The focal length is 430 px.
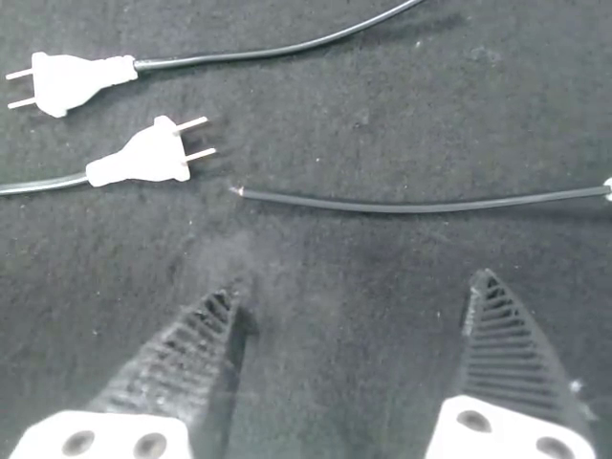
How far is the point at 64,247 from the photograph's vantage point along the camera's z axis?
6.89 inches

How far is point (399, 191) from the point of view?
0.163 m

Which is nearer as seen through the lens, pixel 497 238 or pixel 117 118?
pixel 497 238

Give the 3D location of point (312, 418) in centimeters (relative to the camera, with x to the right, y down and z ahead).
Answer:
(0.4, 7.0, 15.8)

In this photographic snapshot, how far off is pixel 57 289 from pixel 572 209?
19.7cm

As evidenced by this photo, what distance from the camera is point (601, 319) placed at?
5.93 inches

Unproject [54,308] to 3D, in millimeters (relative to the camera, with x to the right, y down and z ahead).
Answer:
(-98, 34, 173)

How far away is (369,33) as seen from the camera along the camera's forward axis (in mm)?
172

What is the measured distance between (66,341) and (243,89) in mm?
122

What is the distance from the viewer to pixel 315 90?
0.171m

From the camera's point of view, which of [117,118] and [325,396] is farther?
[117,118]

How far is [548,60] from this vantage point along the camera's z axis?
163mm

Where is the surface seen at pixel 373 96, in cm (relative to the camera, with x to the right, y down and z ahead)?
(2.8, -4.9, 16.9)

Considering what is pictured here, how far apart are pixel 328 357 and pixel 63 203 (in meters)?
0.122

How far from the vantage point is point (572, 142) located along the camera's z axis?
0.520 feet

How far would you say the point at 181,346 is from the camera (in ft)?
0.322

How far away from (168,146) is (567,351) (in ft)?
0.525

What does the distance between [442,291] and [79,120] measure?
159 mm

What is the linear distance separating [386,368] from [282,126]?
0.326 feet

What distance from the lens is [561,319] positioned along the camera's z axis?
0.152 metres

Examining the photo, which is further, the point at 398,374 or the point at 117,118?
the point at 117,118
